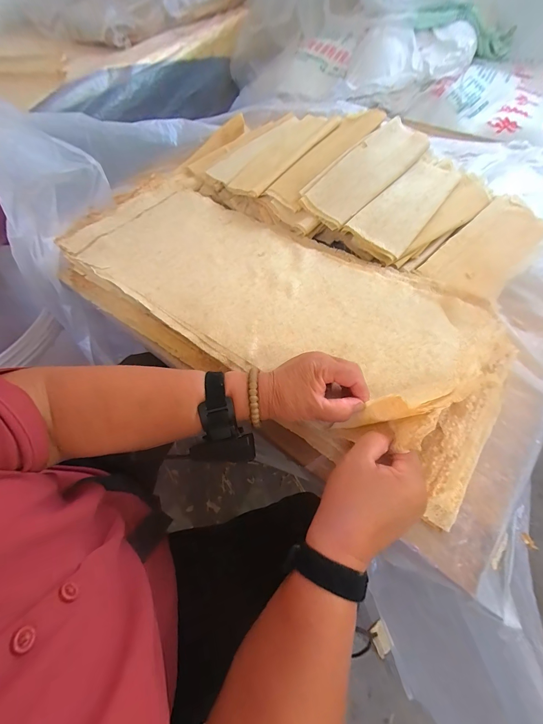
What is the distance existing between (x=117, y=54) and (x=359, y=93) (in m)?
0.810

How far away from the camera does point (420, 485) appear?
259 mm

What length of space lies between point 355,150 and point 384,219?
0.550 feet

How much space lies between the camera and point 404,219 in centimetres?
52.6

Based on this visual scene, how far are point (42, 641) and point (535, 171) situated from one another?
3.427 ft

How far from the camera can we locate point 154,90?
0.919 m

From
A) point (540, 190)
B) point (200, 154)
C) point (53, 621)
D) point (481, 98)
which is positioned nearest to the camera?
point (53, 621)

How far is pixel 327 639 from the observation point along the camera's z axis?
22.9 centimetres

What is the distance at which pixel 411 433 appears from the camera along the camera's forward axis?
11.20 inches

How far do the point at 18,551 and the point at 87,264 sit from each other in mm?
463

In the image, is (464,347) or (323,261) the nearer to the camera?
(464,347)

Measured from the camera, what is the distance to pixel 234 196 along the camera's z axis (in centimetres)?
62.5

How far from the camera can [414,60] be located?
3.456 feet

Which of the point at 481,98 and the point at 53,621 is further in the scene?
the point at 481,98

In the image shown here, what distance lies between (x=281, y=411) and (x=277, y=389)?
0.024 metres

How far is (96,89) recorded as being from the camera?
31.25 inches

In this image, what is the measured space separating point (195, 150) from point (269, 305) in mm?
583

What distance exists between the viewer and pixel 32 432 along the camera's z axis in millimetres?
255

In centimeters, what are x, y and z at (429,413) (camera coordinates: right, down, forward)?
(15.5, 5.1, 29.3)

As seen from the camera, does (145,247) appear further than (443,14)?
No

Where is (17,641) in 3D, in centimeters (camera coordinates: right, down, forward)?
(-14.8, 16.3, 17.4)

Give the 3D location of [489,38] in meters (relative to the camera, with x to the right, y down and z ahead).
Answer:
(0.915, -1.354, 1.251)

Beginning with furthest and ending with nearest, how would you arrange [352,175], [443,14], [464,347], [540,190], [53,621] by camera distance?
[443,14], [540,190], [352,175], [464,347], [53,621]
